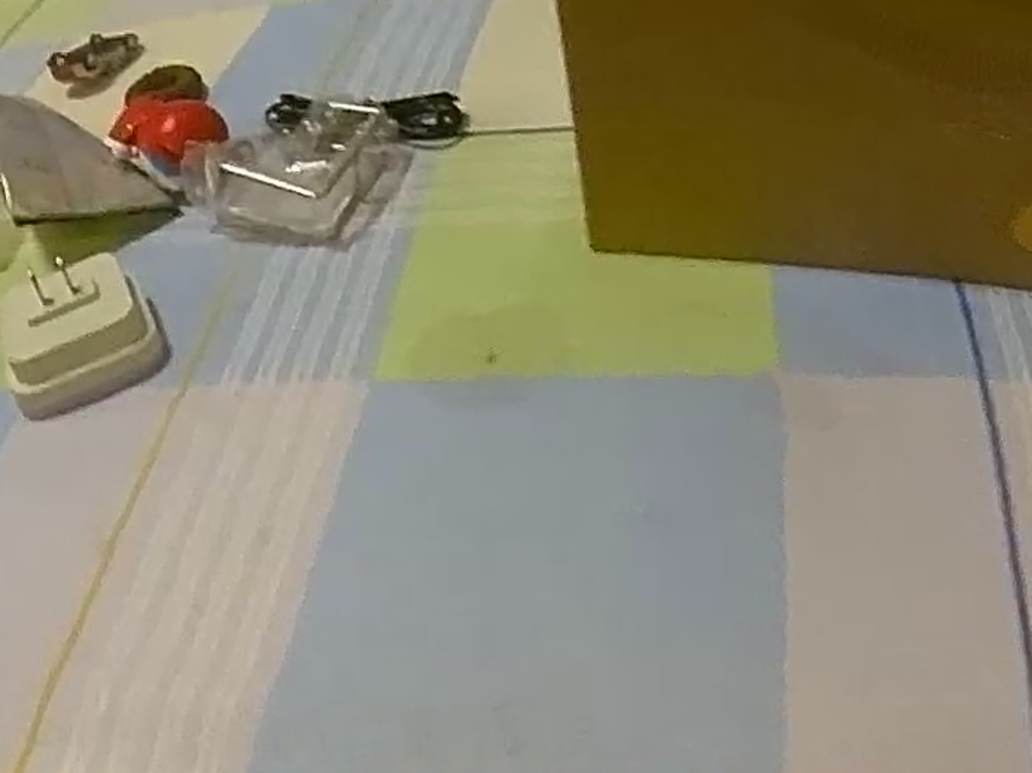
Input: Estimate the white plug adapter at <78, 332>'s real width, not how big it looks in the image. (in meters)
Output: 0.062 m
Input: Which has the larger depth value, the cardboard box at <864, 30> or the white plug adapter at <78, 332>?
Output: the white plug adapter
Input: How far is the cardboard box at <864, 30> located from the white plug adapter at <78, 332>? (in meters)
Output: 0.308 m
